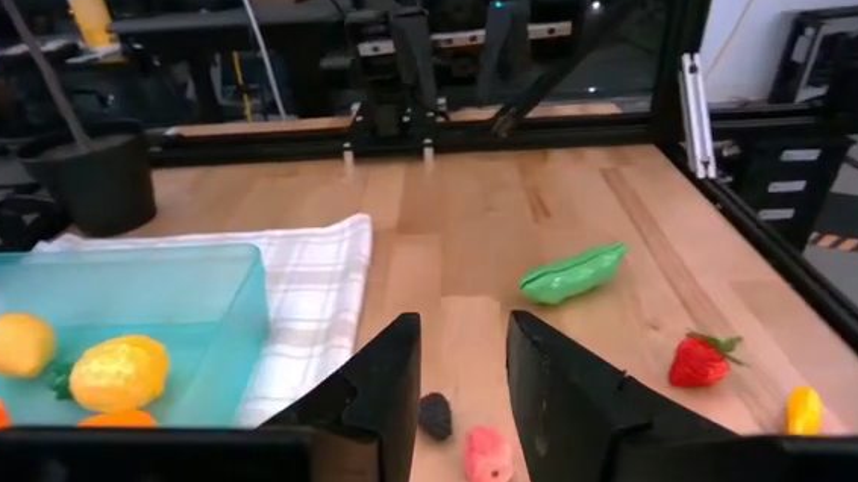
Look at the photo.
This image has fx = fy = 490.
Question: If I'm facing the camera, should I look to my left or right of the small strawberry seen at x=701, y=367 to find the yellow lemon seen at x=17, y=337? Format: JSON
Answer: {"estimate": "right"}

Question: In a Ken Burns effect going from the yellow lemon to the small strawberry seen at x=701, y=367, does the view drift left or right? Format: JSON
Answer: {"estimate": "right"}

